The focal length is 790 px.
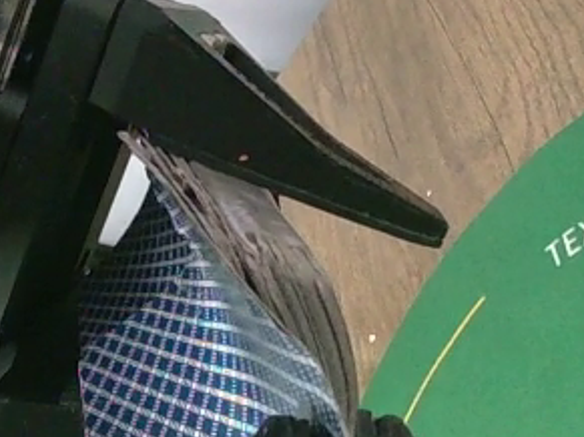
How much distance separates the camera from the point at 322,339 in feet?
0.364

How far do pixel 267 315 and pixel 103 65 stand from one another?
2.10 inches

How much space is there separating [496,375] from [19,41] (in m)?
0.236

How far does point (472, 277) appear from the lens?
1.116ft

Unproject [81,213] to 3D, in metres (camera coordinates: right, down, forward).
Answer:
(-0.041, -0.001, 0.155)

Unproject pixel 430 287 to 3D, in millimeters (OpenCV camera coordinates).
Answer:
(65, 32, 366)

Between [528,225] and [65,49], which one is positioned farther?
[528,225]

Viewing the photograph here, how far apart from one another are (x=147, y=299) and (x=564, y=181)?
21.3cm

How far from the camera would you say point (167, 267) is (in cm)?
14.1

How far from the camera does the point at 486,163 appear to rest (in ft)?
1.167

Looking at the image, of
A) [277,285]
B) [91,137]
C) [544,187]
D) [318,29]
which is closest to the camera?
[277,285]

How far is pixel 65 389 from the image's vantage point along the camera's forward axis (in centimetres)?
15.2

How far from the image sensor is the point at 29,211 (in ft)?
0.451

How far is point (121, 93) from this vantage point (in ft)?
0.434

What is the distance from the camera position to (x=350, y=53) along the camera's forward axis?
51.3cm

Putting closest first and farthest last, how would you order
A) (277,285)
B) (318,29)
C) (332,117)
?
(277,285) → (332,117) → (318,29)

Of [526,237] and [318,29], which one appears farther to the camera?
[318,29]

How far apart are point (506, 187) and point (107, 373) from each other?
234 mm

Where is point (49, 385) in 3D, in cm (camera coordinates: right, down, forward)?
(-4.6, 3.2, 15.1)

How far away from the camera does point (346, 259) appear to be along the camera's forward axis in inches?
17.55

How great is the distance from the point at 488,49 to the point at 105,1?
0.282m

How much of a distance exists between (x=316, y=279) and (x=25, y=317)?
64mm

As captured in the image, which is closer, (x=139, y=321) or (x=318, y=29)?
(x=139, y=321)
